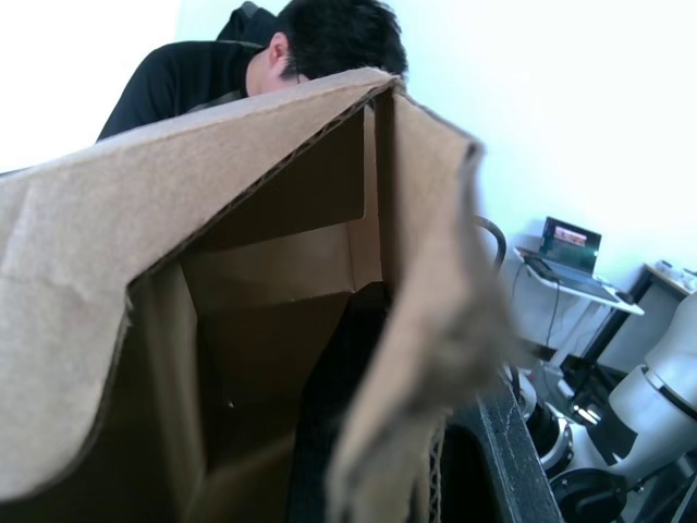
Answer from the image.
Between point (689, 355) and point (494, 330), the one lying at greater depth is point (689, 355).
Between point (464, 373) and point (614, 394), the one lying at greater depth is point (614, 394).
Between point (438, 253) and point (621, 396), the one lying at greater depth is point (621, 396).
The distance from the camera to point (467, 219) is 8.7 cm.
